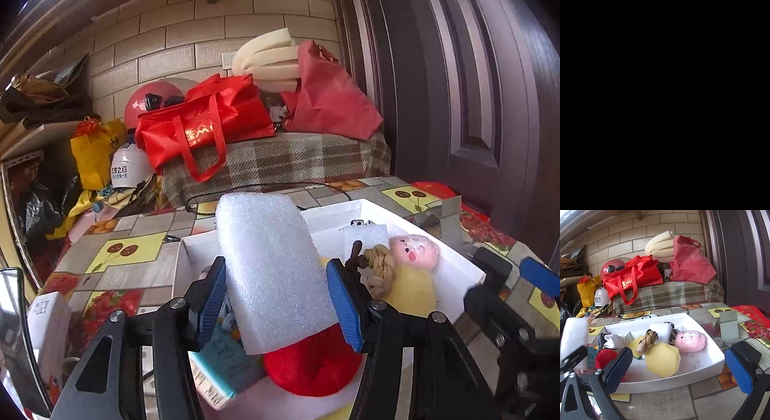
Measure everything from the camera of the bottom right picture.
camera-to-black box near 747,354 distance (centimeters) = 16.9
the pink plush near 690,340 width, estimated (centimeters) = 7.1
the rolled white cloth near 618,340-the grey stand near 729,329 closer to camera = rolled white cloth
